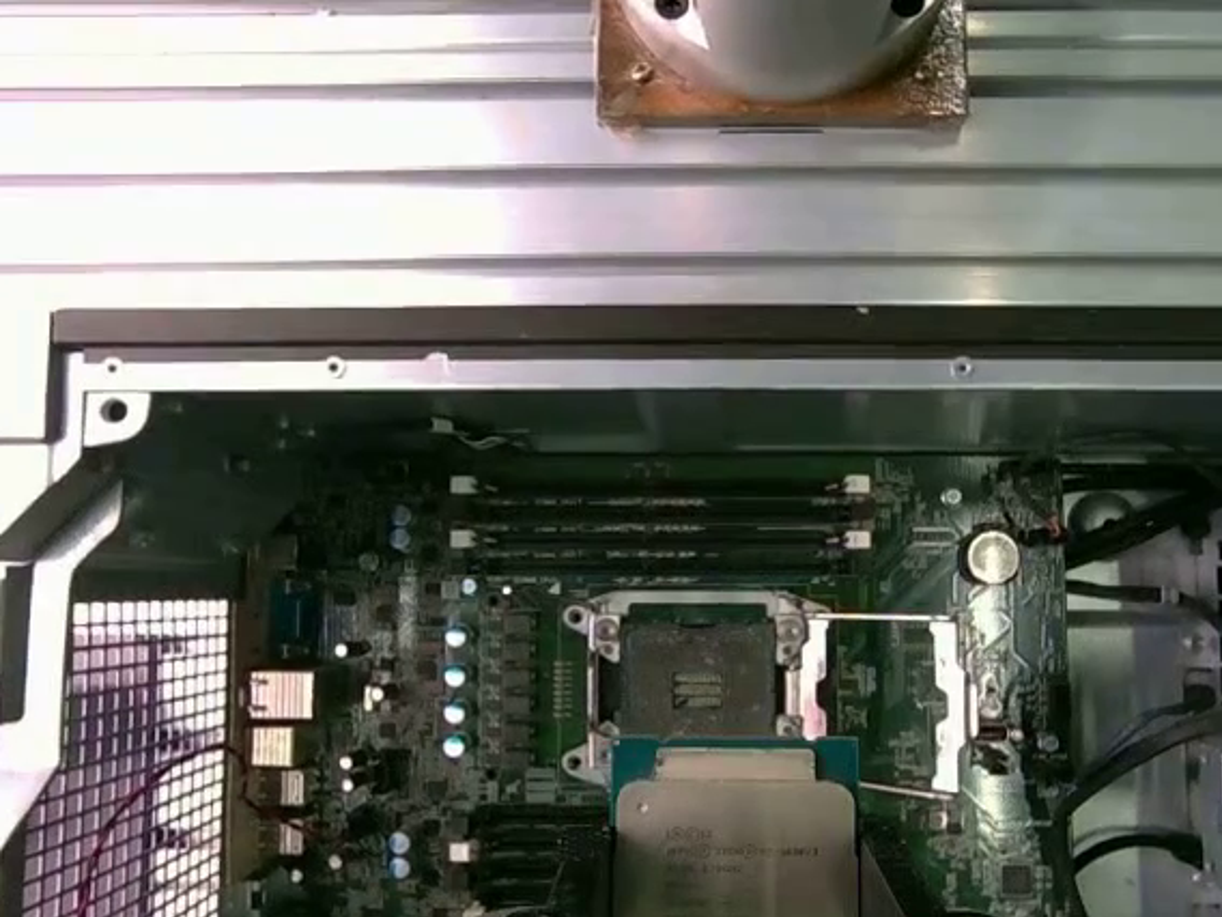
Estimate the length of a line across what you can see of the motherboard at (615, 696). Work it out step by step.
Actual span ~ 30.0 cm
Endpoints: (253, 685), (1068, 711)
Apparent span = sqrt((1068 - 253)**2 + (711 - 685)**2) = 815 px
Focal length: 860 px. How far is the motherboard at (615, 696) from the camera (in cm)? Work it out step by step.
Depth = focal length * actual span / apparent span = 860 * 30.0 / 815 = 31.7 cm
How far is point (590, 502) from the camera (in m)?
0.332
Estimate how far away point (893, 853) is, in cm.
14.0
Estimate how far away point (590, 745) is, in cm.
32.2
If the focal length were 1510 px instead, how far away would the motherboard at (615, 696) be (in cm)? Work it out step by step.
Depth = focal length * actual span / apparent span = 1510 * 30.0 / 815 = 55.6 cm
